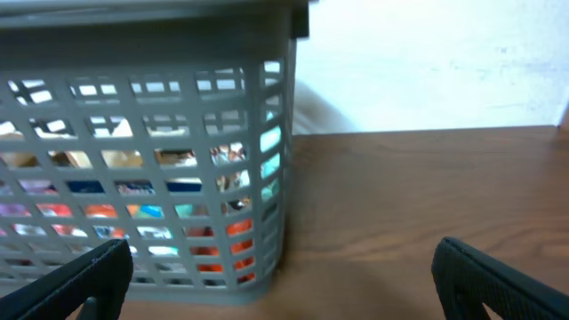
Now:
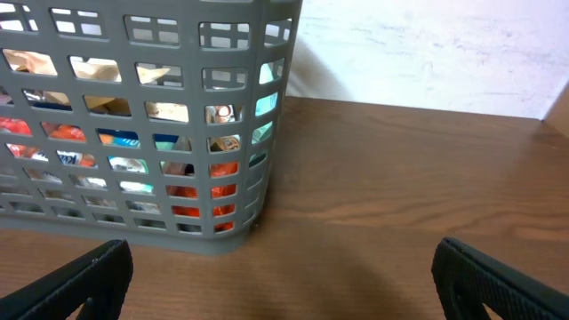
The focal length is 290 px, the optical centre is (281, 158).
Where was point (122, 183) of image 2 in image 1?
[150, 248]
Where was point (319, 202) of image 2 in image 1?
[337, 240]
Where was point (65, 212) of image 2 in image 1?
hidden
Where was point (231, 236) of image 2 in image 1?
[254, 285]
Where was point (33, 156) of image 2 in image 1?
[73, 232]
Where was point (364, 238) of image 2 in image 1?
[386, 273]
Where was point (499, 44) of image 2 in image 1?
[495, 60]
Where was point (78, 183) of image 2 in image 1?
hidden
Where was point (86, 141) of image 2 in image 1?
[117, 216]
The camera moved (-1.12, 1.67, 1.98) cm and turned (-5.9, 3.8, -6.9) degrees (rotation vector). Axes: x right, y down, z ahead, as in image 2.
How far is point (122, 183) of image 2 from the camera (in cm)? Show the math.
In image 1: (150, 248)
Lens distortion: small
Corrected for the turn = (150, 248) rotated by (5.9, -3.8, 6.9) degrees = (121, 201)
Disparity in y = 201 − 183 = 18 px
Pixels from centre = 201 − 158 = 43 px
Depth = (focal length × move down − pixels from centre × move ahead) / disparity = (290 × 1.67 − 43 × 1.98) / 18 = (484.3 − 85.14) / 18 = 399.16 / 18 = 22.2 cm
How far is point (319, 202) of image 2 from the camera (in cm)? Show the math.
In image 1: (337, 240)
Lens distortion: small
Corrected for the turn = (337, 240) rotated by (5.9, -3.8, 6.9) degrees = (308, 213)
Disparity in x = 308 − 319 = -11 px
Pixels from centre = 308 − 281 = 27 px
Depth = (focal length × move right − pixels from centre × move ahead) / disparity = (290 × (-1.12) − 27 × 1.98) / (-11) = (-324.8 − 53.46) / (-11) = -378.26 / (-11) = 34.4 cm
